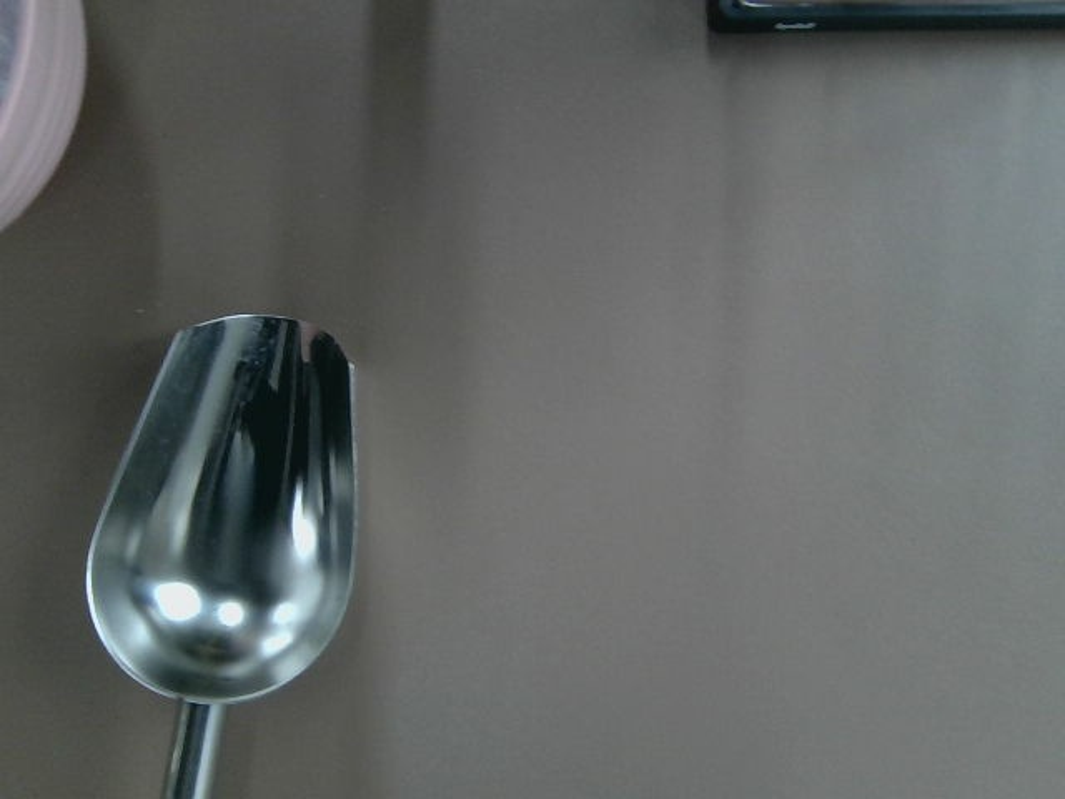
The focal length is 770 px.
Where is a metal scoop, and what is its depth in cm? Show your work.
Position in the image: (220, 570)
Edge pixels: (172, 696), (312, 327)
Size in pixels = √((312 - 172)² + (696 - 327)²) = 395 px
Actual size ≈ 14.9 cm
Distance = focal length · actual size / size in pixels = 770 · 14.9 / 395 = 29.0 cm
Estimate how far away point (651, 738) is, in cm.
34.6
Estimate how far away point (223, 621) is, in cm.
29.0
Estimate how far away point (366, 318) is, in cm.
32.5
